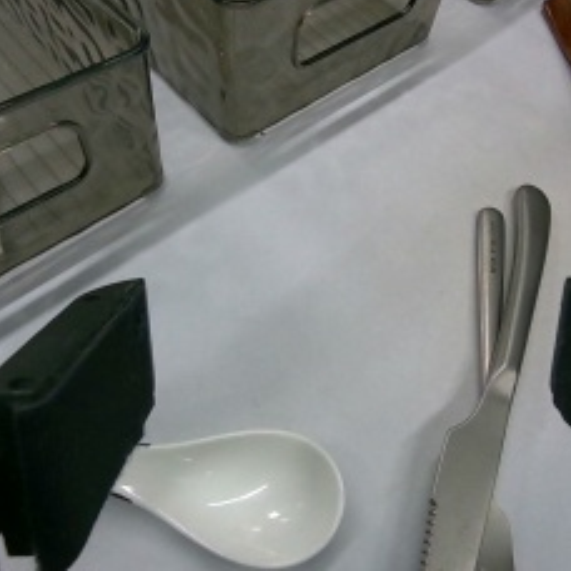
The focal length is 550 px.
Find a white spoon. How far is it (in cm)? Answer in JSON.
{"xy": [241, 489], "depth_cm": 18.8}
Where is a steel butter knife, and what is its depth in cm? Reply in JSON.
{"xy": [467, 472], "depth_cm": 18.6}
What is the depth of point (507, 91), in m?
0.31
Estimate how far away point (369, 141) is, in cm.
27.8
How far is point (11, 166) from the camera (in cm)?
24.3
